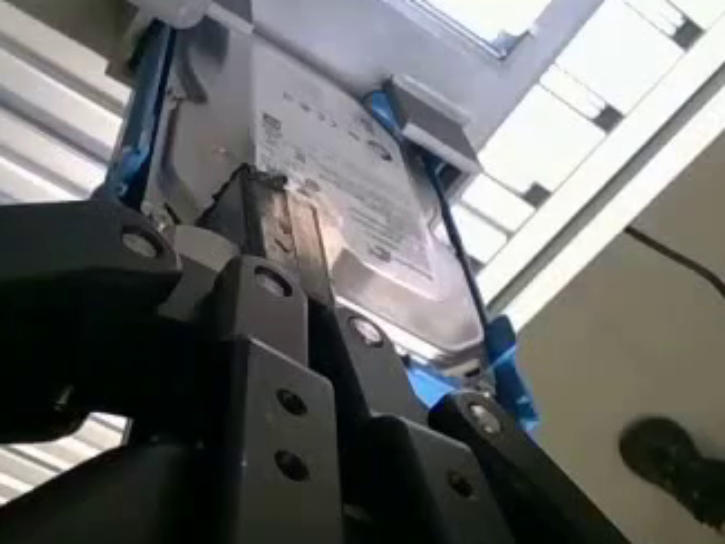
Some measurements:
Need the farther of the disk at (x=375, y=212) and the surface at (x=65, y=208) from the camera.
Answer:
the disk at (x=375, y=212)
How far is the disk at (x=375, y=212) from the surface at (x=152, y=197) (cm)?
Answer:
8.0 cm
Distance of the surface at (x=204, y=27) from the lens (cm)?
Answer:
27.0 cm
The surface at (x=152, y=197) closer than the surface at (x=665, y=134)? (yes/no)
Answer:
yes
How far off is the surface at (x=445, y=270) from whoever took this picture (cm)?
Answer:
25.1 cm
